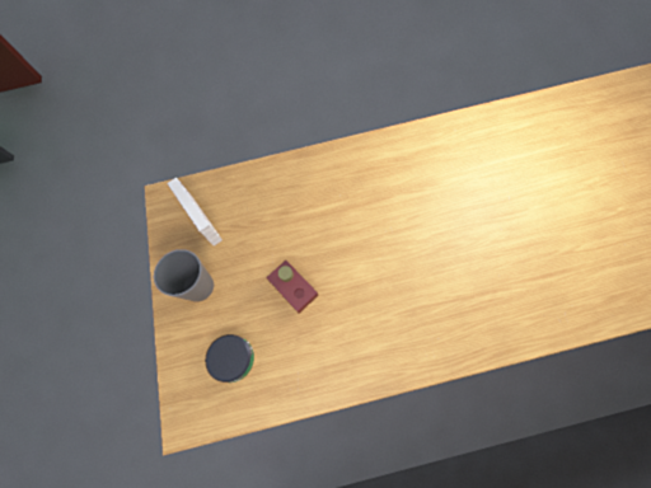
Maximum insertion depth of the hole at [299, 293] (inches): 0.3
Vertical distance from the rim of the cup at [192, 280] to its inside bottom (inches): 3.8
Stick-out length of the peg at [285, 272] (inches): 0.7
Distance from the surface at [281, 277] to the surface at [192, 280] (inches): 7.7
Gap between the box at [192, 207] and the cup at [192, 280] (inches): 2.0
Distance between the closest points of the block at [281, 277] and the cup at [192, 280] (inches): 4.3
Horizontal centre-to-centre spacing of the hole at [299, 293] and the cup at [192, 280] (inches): 8.4
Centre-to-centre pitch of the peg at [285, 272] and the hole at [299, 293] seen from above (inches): 1.8
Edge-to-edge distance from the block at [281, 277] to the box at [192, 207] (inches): 5.5
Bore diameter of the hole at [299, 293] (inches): 0.8
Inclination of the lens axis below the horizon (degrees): 68
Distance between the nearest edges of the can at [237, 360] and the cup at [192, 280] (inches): 3.4
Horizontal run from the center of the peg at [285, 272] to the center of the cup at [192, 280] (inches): 7.3
